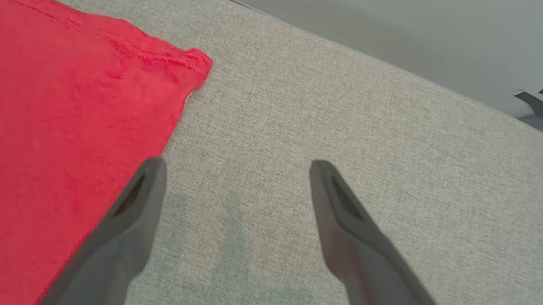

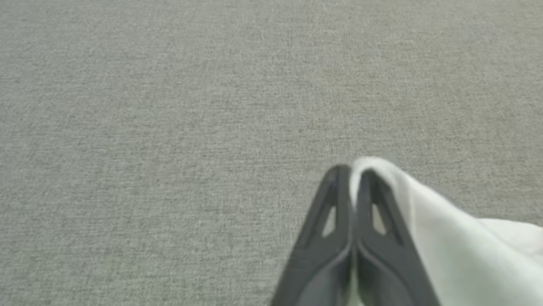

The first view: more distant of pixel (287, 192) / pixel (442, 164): pixel (442, 164)
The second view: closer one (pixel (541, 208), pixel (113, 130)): pixel (541, 208)
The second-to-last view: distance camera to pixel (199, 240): 0.229 metres
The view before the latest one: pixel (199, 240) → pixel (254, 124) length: 0.088 metres
